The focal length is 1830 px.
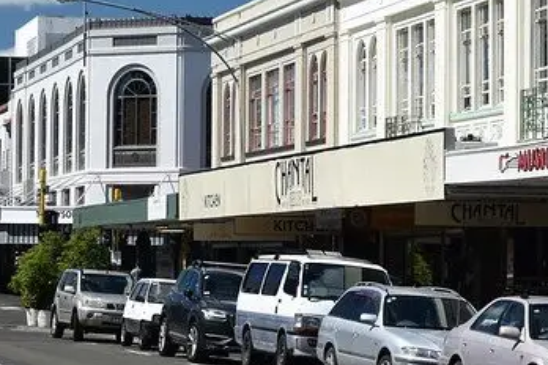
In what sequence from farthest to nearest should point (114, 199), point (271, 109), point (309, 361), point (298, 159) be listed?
1. point (114, 199)
2. point (271, 109)
3. point (298, 159)
4. point (309, 361)

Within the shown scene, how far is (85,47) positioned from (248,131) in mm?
20711

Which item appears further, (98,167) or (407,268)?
(98,167)

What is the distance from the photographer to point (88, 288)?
43.5 metres

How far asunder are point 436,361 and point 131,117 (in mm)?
46441

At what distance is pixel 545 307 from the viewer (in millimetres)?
22128

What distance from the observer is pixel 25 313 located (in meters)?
54.6

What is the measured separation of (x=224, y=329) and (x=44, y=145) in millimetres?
44880

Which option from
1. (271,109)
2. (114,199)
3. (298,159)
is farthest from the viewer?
(114,199)

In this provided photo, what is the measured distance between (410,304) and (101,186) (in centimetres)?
4526

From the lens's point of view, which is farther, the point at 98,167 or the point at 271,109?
the point at 98,167

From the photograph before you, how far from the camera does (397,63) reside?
40830 millimetres

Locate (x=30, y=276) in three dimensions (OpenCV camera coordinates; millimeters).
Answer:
(-6859, 2639, 51799)

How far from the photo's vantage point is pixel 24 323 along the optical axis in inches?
2128

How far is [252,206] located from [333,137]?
2718mm

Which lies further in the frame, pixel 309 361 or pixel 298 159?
pixel 298 159

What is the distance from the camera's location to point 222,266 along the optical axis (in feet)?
120

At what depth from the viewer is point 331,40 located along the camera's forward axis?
4453 cm

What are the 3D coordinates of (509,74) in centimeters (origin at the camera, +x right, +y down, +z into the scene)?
(449, -206, 3487)

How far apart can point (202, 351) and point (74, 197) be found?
38.5 metres

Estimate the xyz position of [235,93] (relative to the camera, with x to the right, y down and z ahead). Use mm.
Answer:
(-1096, -2528, 52012)

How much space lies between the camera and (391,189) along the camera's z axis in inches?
1318

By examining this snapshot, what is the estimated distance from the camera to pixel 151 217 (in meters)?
52.1
